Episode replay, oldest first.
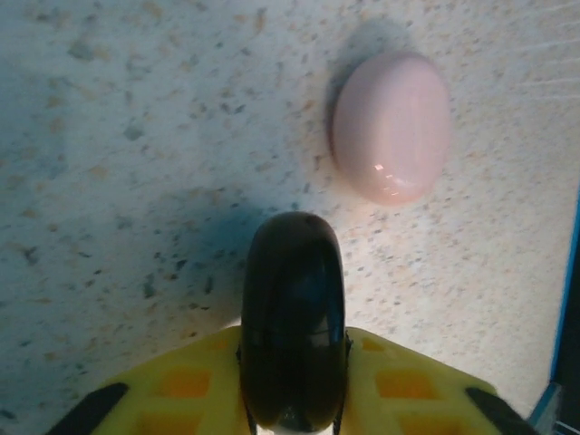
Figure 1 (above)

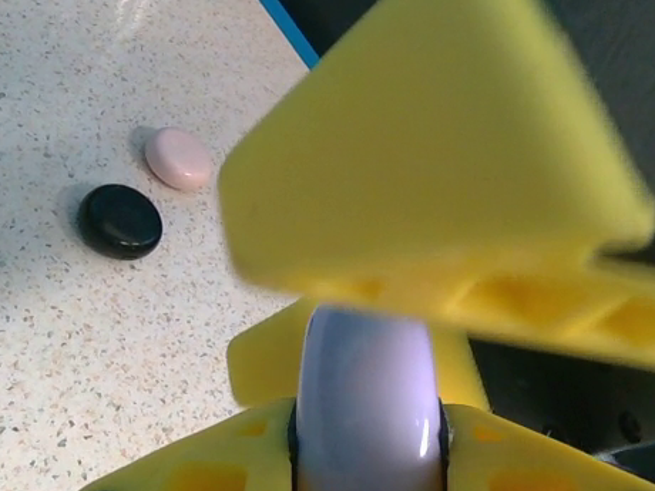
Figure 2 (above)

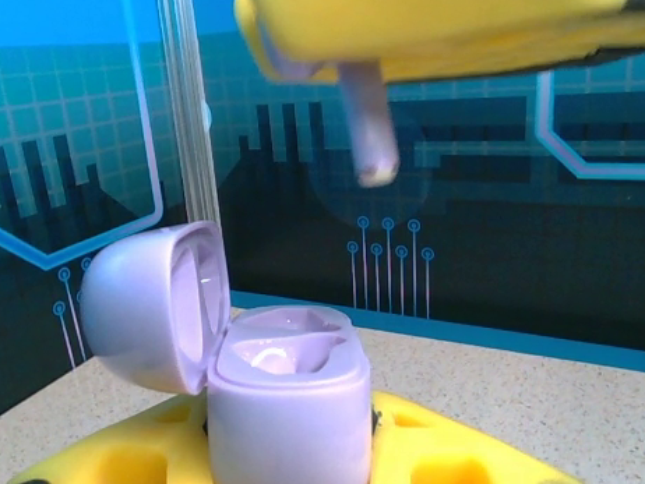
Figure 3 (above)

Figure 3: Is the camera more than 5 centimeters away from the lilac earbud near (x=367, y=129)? Yes.
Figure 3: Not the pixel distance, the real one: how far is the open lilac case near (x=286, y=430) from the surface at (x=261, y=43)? Around 5.3 centimeters.
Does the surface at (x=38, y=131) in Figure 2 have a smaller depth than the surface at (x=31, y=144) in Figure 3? Yes.
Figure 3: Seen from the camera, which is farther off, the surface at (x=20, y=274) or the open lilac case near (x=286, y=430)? The surface at (x=20, y=274).
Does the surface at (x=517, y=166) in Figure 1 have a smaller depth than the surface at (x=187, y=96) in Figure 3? Yes.
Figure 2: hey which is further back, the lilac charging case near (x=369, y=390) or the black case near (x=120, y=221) The black case.
